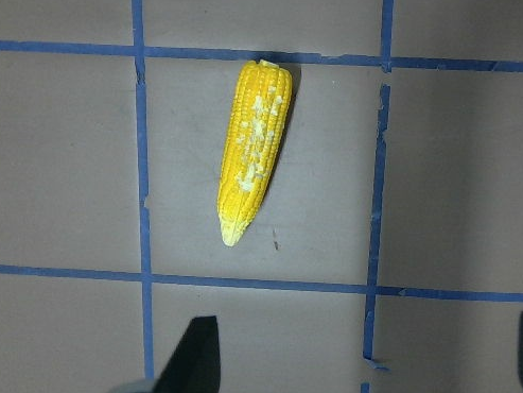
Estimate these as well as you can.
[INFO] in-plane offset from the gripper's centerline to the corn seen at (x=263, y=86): 6.9 cm left / 8.4 cm up.
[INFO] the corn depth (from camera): 43.8 cm.
